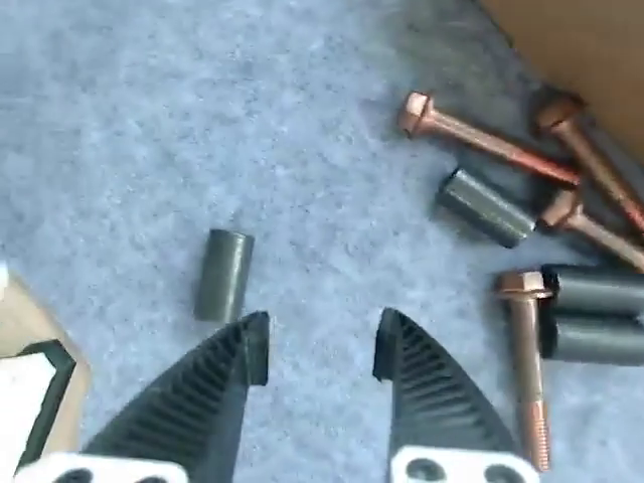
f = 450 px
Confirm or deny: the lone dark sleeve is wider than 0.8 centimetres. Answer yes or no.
Yes
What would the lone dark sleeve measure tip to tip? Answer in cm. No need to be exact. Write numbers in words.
Four centimetres
